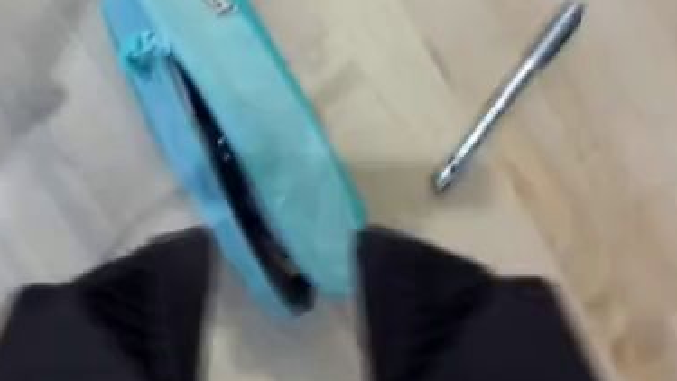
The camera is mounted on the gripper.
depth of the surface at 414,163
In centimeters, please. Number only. 42.6
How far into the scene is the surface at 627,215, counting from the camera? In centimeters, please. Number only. 44.5
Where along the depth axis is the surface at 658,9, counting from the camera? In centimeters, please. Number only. 43.8
